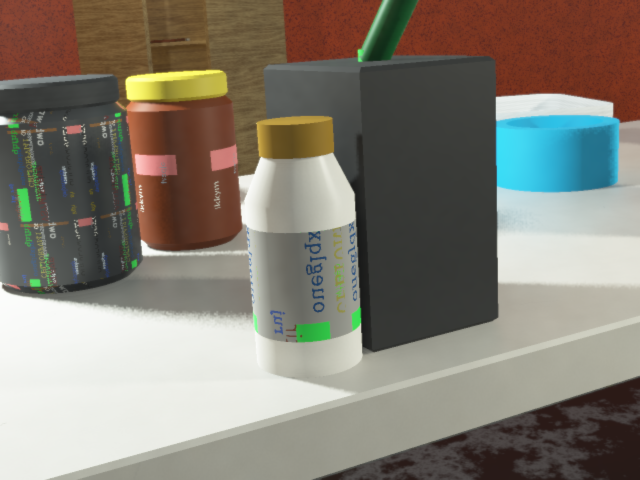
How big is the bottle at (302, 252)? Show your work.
Physical size: about 10.3 cm
Opposite edges: (295, 117), (309, 377)
Size in the image = sqrt((309 - 295)^2 + (377 - 117)^2) = 260 px
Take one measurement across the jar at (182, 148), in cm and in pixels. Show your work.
Physical size: about 11.0 cm
Opposite edges: (176, 72), (192, 249)
Size in the image = sqrt((192 - 176)^2 + (249 - 72)^2) = 178 px
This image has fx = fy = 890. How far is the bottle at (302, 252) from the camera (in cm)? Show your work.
Depth = focal length * physical size / size in the image = 890 * 10.3 / 260 = 35.3 cm
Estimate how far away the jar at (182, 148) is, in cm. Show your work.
Depth = focal length * physical size / size in the image = 890 * 11.0 / 178 = 55.0 cm
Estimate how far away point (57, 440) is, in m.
0.312
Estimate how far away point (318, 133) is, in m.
0.342
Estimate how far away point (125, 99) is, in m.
2.388
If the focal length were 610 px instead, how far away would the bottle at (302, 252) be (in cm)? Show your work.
Depth = focal length * physical size / size in the image = 610 * 10.3 / 260 = 24.2 cm
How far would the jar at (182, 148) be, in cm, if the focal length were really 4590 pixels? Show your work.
Depth = focal length * physical size / size in the image = 4590 * 11.0 / 178 = 283.7 cm
